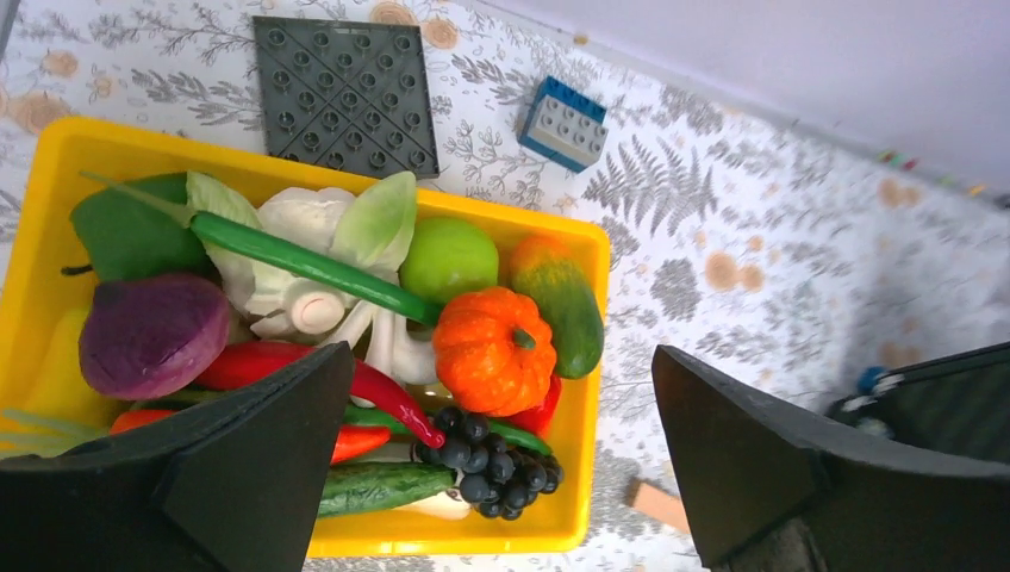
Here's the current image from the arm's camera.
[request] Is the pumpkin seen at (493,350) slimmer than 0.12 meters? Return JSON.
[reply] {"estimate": true}
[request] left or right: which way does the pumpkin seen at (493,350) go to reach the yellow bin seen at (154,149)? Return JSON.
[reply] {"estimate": "left"}
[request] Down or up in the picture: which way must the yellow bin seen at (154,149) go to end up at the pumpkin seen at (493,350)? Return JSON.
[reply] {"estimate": "down"}
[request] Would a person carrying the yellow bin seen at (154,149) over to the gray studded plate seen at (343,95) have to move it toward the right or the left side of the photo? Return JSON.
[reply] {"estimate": "right"}
